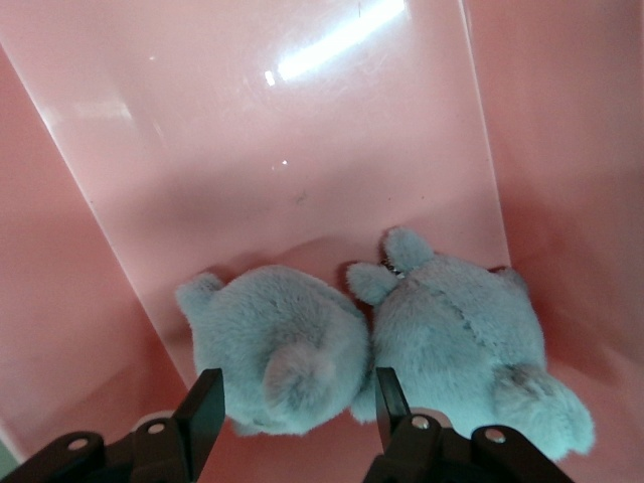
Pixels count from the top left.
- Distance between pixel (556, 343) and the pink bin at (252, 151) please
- Best guess: 19.0 cm.
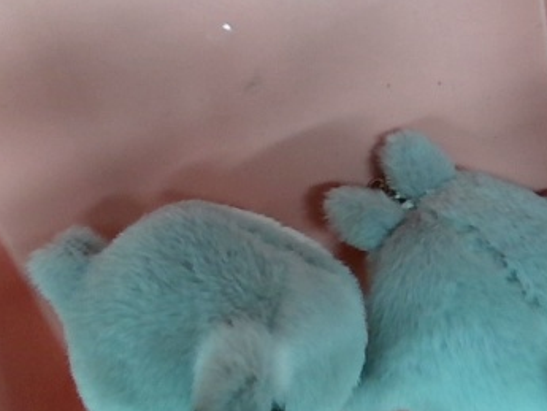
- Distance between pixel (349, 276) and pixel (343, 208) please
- Best guess: 3.6 cm.
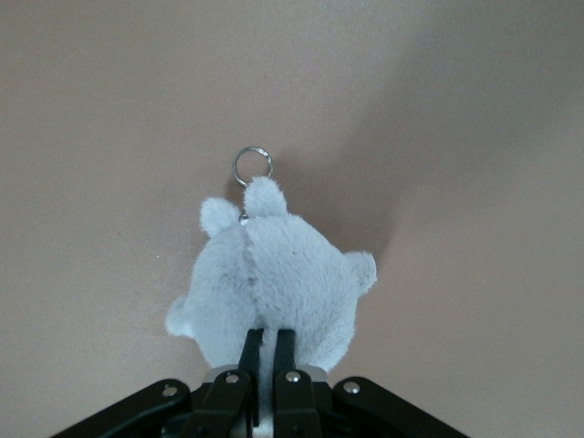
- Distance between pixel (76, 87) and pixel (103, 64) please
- Best guess: 2.2 cm.
